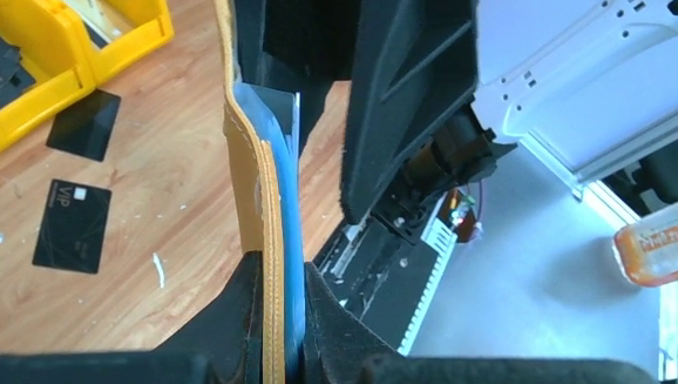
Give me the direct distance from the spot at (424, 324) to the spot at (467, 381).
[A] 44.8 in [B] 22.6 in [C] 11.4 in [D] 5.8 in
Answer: [B]
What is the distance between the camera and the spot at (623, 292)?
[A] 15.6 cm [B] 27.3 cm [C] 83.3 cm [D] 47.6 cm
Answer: [C]
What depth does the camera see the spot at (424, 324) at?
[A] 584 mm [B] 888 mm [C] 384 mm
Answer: [A]
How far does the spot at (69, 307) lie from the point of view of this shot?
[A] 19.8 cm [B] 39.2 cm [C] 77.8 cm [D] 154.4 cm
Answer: [B]
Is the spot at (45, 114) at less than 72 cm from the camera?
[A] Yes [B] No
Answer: [A]
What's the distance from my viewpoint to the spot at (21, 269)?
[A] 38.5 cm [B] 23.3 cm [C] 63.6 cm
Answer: [A]
